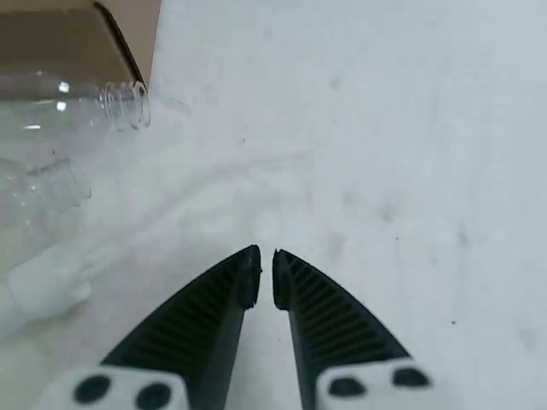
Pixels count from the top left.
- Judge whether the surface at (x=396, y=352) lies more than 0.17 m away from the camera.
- No
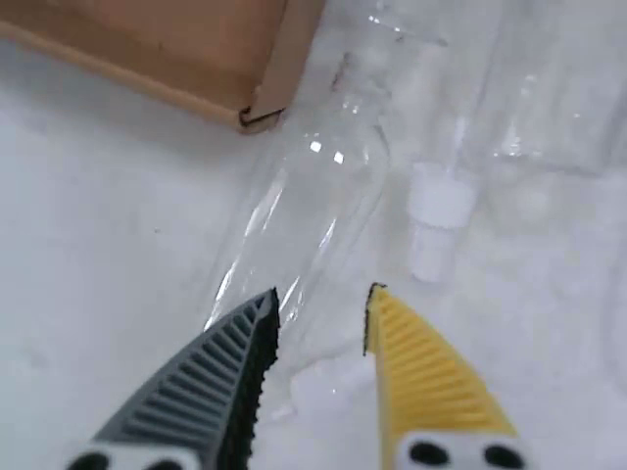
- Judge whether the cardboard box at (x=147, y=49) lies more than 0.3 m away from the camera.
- No
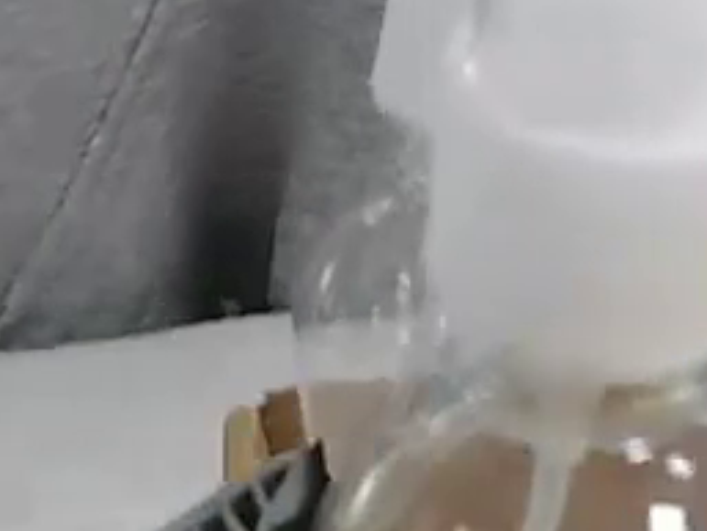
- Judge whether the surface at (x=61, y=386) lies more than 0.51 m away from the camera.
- No
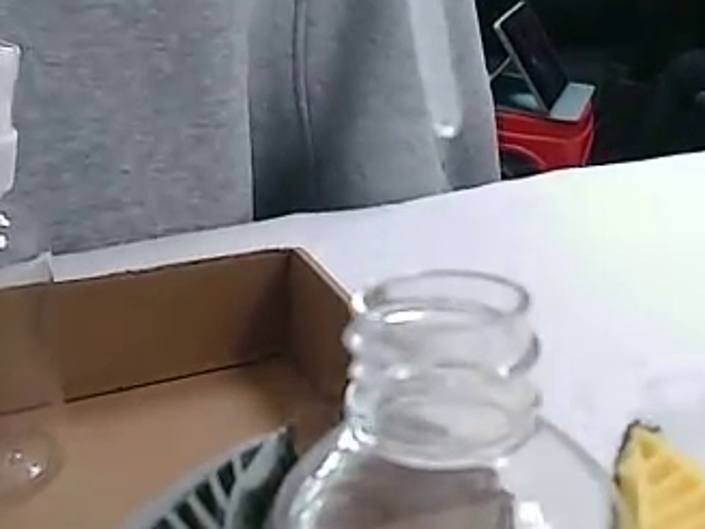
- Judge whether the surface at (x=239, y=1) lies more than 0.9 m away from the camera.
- No
